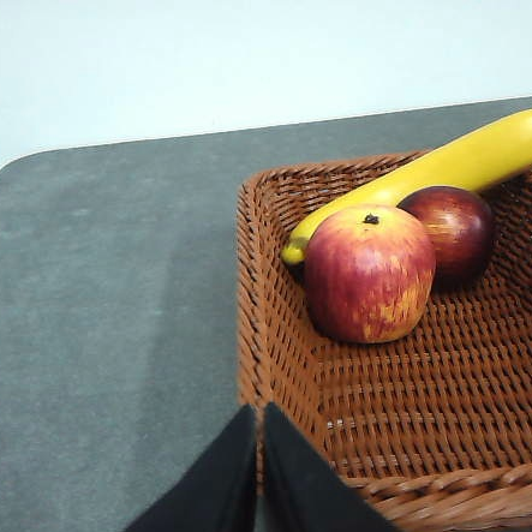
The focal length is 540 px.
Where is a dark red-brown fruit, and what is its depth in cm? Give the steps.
Location: (449, 232)
Edge pixels: (434, 187), (477, 268)
Apparent size = √((477 − 434)² + (268 − 187)²) = 92 px
Physical size ≈ 5.4 cm
Distance from the camera = focal length × physical size ÷ apparent size = 540 × 5.4 ÷ 92 = 31.7 cm
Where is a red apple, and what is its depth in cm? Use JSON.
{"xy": [368, 272], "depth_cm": 26.9}
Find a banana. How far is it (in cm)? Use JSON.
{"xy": [443, 168], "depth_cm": 35.4}
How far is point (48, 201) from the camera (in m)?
0.559
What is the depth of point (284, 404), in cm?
22.1
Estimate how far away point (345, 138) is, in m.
0.636
